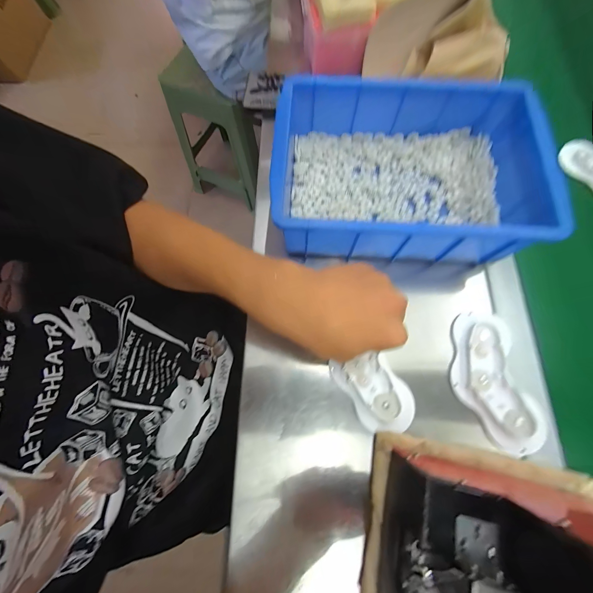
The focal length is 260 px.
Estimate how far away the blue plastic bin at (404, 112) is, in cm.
32.0
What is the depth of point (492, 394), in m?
0.280
